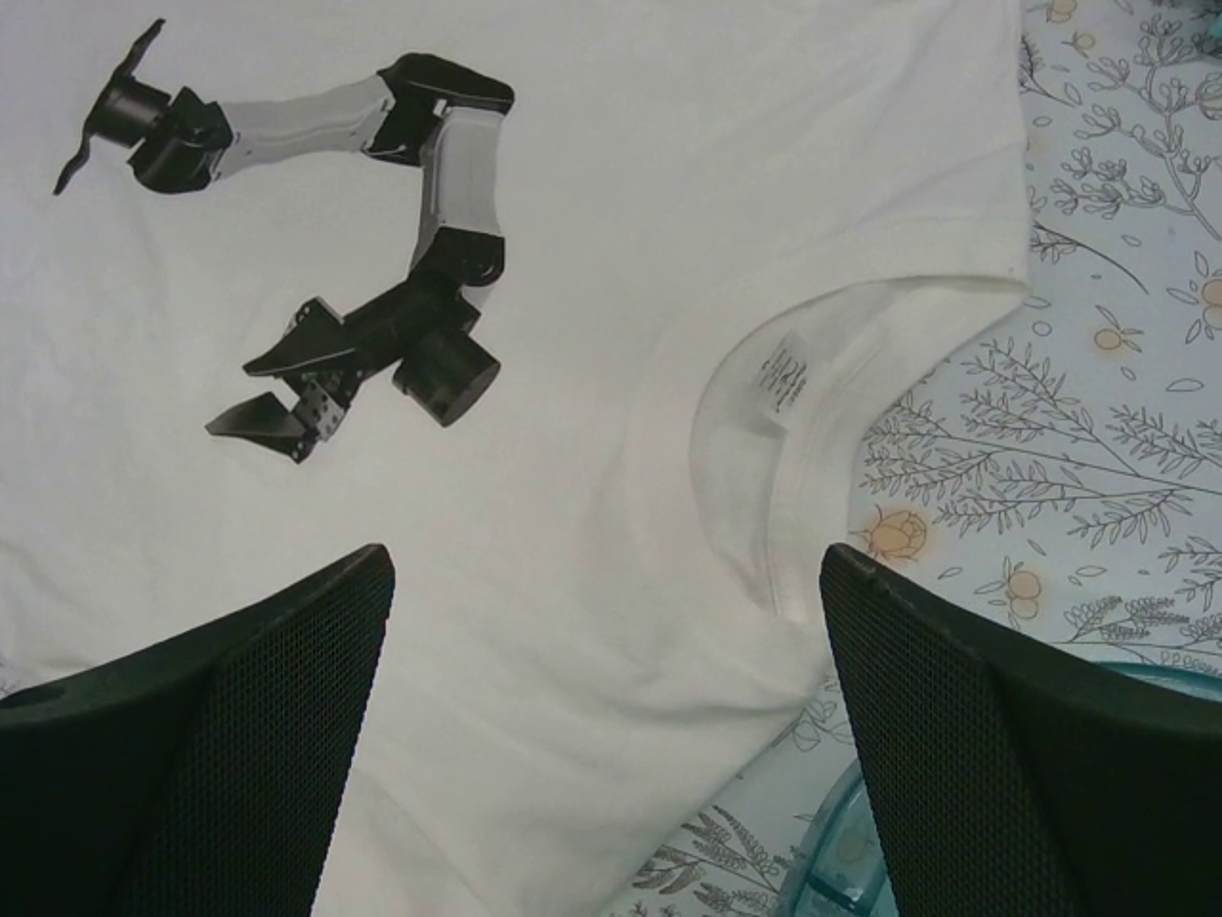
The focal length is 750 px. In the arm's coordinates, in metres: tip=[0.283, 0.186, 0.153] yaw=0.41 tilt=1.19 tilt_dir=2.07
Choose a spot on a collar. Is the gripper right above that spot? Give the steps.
Collar: at (764, 440)
Where the gripper would land: (690, 629)
Offset right in the image ≈ 0.032 m
Offset up in the image ≈ 0.070 m
Image right, in the arm's axes = (cos(yaw), sin(yaw)) = (cos(0.41), sin(0.41)) = (0.917, 0.399)
Image up, in the arm's axes = (-sin(yaw), cos(yaw)) = (-0.399, 0.917)
Move = offset right × image right + offset up × image up = 0.032 × (0.917, 0.399) + 0.070 × (-0.399, 0.917) = (0.001, 0.077) m
New position = tip + move = (0.283, 0.186) + (0.001, 0.077) = (0.284, 0.263) m
Distance to move = √(0.001² + 0.077²) = 0.077 m
Lined up (within 0.02 m)? 0.077 ≥ 0.02, so no
